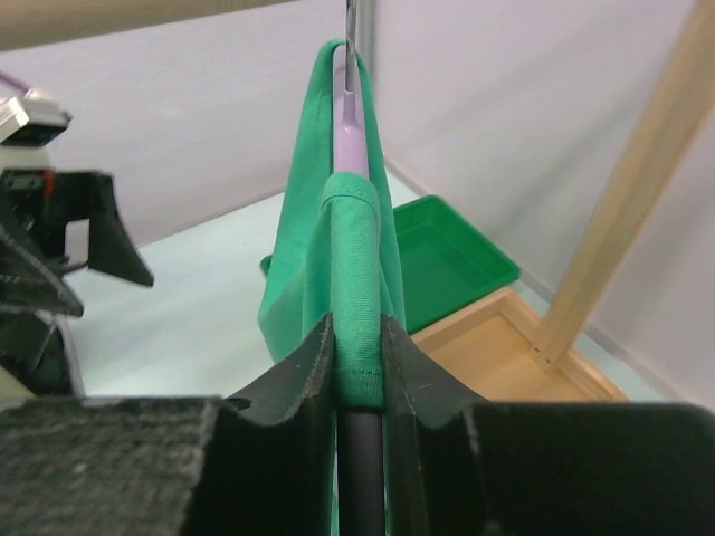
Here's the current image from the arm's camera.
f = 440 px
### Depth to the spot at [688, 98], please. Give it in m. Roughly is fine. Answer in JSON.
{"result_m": 0.36}

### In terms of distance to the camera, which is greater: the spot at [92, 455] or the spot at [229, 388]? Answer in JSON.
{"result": "spot at [229, 388]"}

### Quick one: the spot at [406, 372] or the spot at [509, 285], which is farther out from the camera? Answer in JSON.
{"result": "spot at [509, 285]"}

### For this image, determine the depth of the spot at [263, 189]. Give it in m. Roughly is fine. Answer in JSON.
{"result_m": 1.03}

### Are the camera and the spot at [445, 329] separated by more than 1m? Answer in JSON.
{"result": false}

